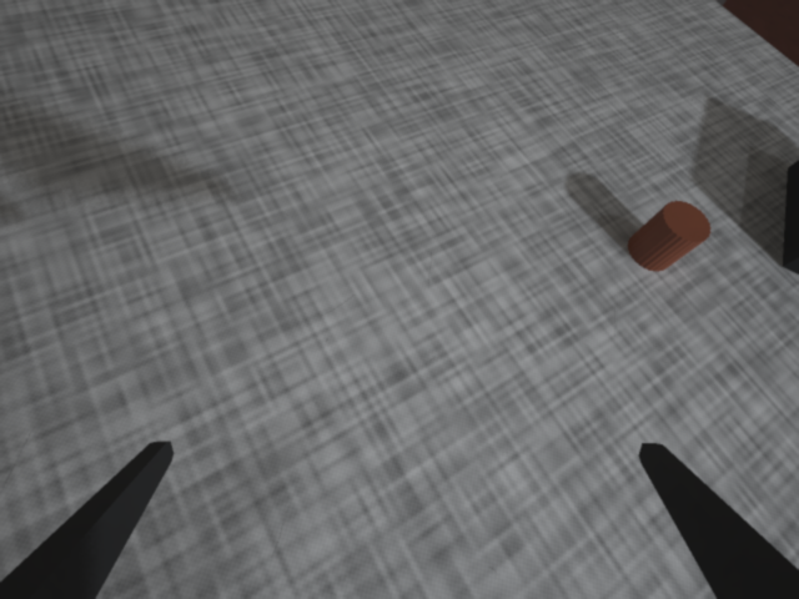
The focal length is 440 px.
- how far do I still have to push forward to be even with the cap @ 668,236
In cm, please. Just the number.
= 14.2
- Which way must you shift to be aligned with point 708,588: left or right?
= right
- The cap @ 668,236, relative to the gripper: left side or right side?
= right
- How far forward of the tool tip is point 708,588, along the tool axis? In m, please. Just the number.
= 0.043
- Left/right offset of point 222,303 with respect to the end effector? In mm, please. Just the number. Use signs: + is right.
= -81
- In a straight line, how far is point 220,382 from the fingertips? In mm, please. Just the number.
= 115
